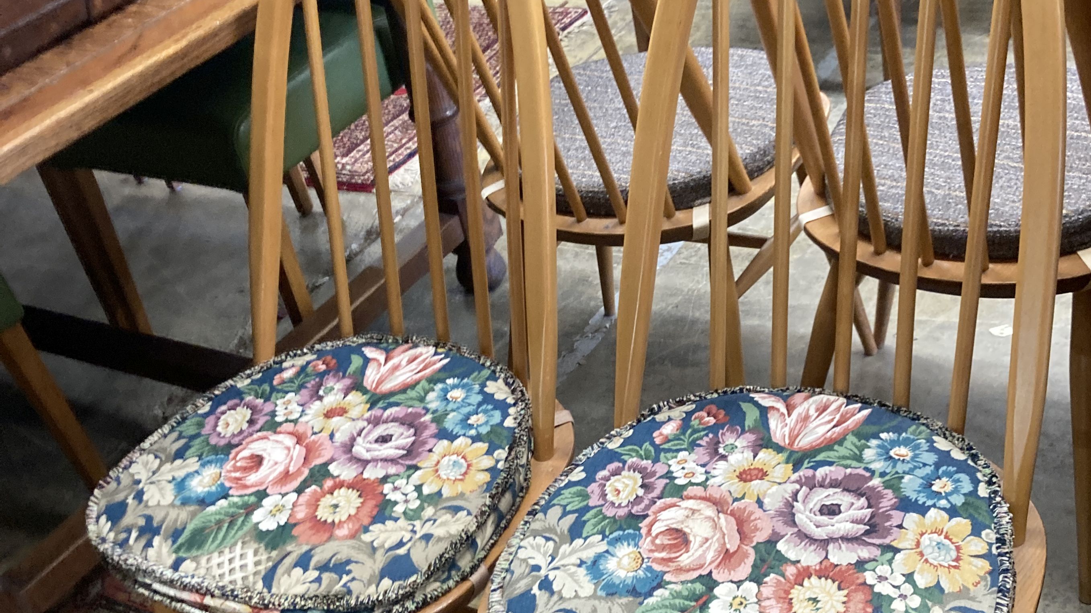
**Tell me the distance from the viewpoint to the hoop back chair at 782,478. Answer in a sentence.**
From the viewpoint of this photo, the hoop back chair at 782,478 is 120.6 centimeters away.

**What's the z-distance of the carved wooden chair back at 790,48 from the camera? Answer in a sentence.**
From the viewpoint of this photo, the carved wooden chair back at 790,48 is 118.2 centimeters away.

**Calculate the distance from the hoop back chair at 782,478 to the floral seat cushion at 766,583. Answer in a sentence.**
The straight-line distance between the hoop back chair at 782,478 and the floral seat cushion at 766,583 is 11.2 centimeters.

